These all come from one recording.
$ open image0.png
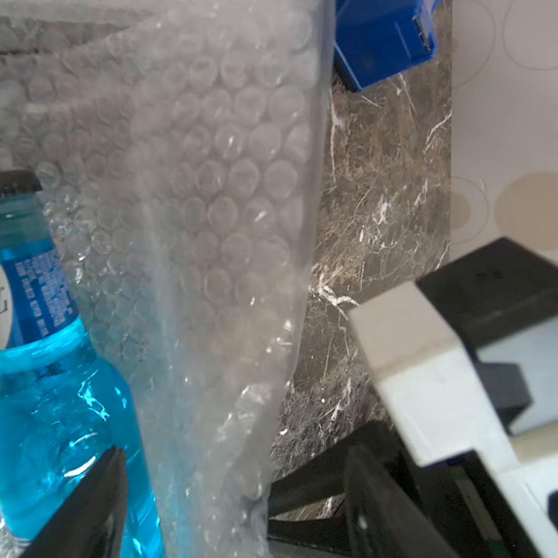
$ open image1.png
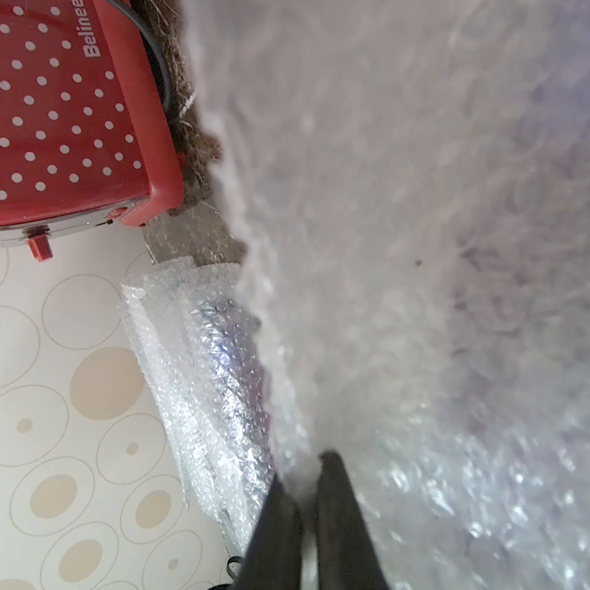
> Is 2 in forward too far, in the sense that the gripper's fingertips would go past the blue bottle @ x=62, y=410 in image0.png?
Yes
